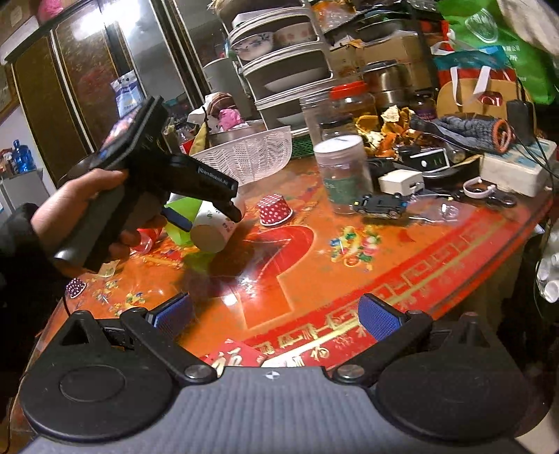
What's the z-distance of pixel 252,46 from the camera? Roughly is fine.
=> roughly 48 cm
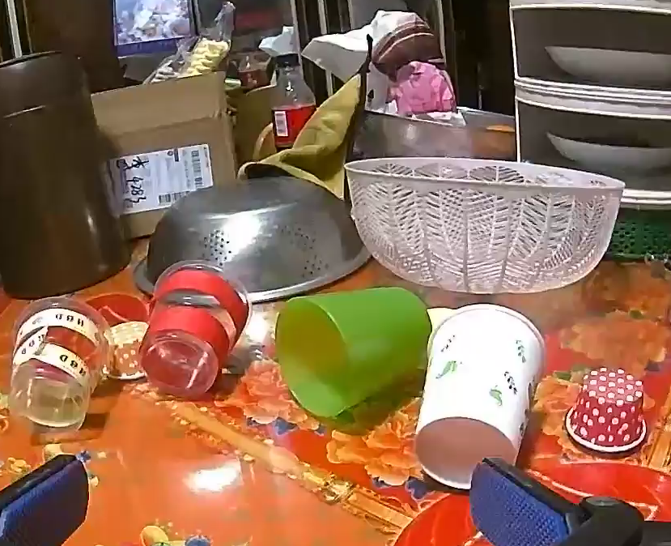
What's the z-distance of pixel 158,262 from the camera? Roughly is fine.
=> roughly 59 cm
